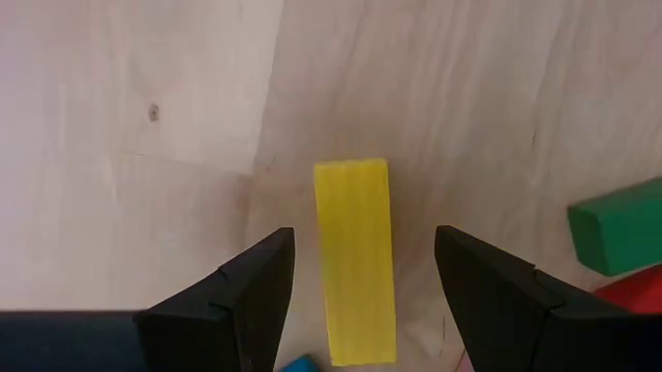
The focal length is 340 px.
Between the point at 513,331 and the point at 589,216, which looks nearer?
the point at 513,331

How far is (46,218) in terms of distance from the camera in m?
0.12

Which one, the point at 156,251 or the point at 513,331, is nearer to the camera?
the point at 513,331

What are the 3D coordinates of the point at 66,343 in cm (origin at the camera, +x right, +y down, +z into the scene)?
(-2.9, 1.7, 3.6)

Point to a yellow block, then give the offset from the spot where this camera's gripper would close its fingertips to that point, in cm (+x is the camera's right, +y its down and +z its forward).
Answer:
(356,259), offset (-0.3, 0.4, -0.2)

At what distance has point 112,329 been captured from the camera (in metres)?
0.04

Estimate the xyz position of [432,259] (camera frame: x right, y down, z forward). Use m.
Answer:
(0.038, 0.027, 0.127)

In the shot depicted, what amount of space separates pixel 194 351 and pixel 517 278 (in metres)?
0.06

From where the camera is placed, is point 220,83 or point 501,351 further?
point 220,83

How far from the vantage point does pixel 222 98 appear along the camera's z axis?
11.5cm

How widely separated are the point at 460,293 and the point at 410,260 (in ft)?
0.13

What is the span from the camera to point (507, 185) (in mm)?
123

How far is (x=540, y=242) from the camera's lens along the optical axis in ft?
0.42

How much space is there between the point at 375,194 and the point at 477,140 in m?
0.05

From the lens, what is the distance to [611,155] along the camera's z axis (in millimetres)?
122

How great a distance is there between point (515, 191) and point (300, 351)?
10.3cm

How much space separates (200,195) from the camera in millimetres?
120

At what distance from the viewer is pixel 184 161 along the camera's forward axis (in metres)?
0.12
